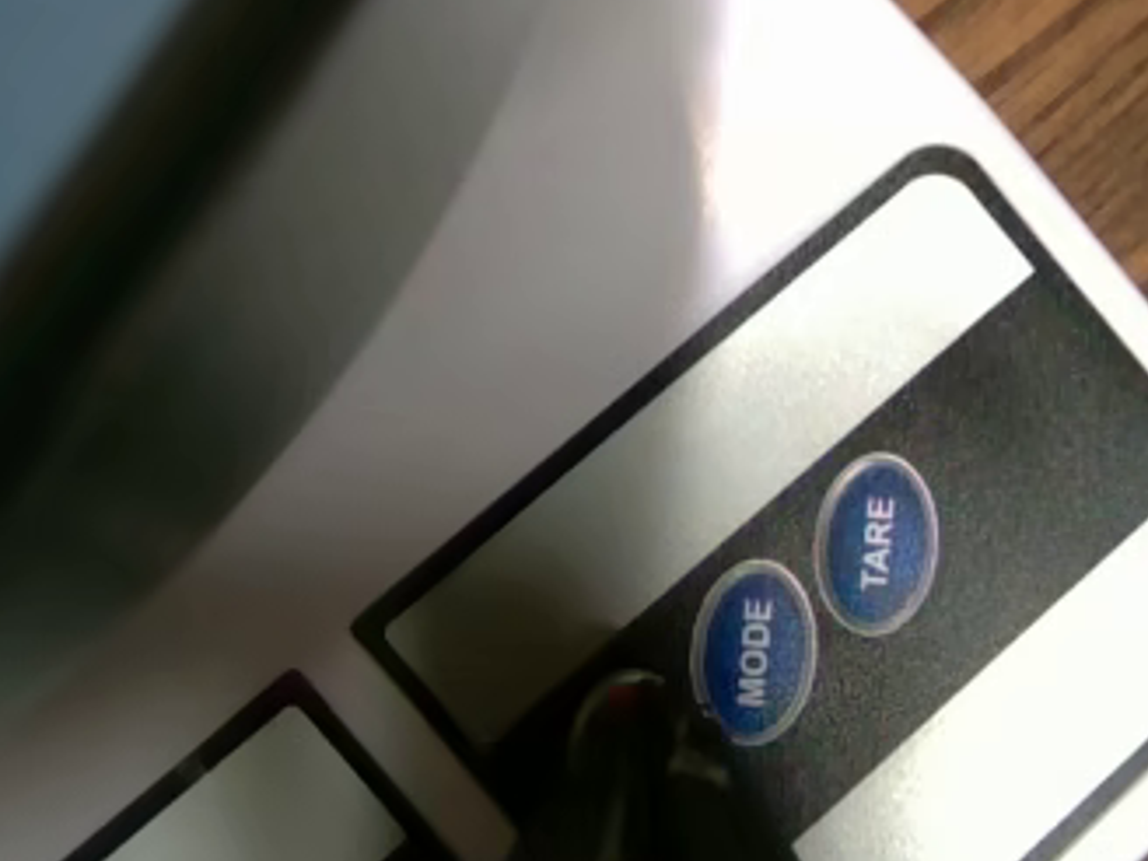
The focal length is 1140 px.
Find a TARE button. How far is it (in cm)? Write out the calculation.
Position in the image: (880, 509)
Edges: (876, 453), (876, 635)
Apparent size = 635 - 453 = 182 px
True size ≈ 1.6 cm
Depth = focal length × true size / apparent size = 1140 × 1.6 / 182 = 10.0 cm
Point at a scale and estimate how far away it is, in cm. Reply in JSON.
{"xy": [771, 432], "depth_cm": 10.0}
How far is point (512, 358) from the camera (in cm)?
9.9
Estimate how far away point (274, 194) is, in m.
0.098
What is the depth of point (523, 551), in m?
0.097
